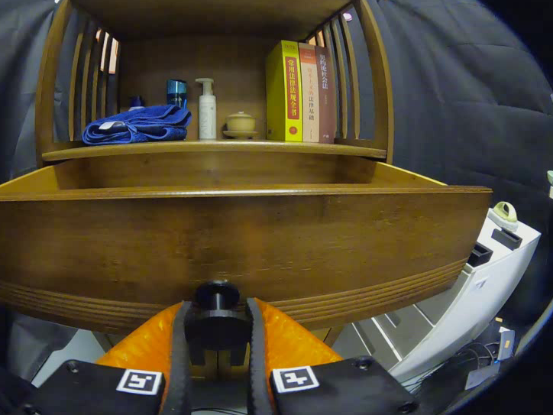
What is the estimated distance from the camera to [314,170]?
1.539ft

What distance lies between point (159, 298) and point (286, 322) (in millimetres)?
83

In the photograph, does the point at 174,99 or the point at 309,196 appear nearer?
the point at 309,196

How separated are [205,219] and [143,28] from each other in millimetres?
669

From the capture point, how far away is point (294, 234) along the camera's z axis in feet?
0.486

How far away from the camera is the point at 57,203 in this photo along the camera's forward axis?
0.104m

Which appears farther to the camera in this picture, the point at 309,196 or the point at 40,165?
the point at 40,165

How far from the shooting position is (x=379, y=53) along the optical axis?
31.3 centimetres

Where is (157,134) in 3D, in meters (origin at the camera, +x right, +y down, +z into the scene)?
(-0.197, -0.147, 0.376)

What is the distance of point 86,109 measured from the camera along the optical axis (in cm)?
36.0

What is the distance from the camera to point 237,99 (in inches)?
23.89

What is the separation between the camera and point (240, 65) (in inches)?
22.78

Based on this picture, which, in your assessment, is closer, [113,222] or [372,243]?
[113,222]

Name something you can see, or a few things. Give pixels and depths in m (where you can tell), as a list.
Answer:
- dark round knob (217, 306)
- folded blue cloth (137, 124): 0.351 m
- wooden drawer (213, 244): 0.137 m
- dark blue cup (176, 92): 0.515 m
- small lidded ceramic jar (240, 124): 0.561 m
- white pump bottle (207, 109): 0.561 m

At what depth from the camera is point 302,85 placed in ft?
1.581

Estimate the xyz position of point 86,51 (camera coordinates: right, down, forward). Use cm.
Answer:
(-35.7, -37.8, 29.7)

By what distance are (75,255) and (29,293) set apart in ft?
0.250

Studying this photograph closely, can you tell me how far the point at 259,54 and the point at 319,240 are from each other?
66.9 centimetres
